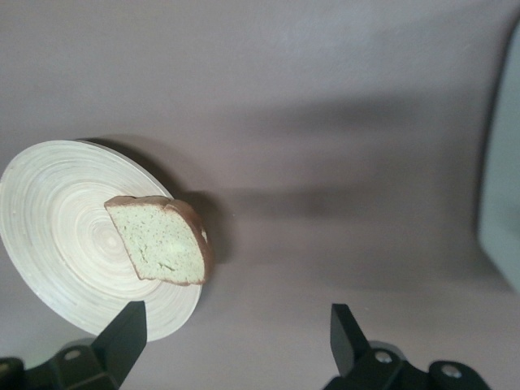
Q: Turning the camera which way, left or right, would fail to move the plate at (60, 237) toward the centre of the frame? Answer in JSON.
A: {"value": "right"}
Q: If an object sitting exactly at the photo's centre swapped places with the plate at (60, 237), which way would that object move, right or left? Answer in JSON.
A: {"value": "left"}
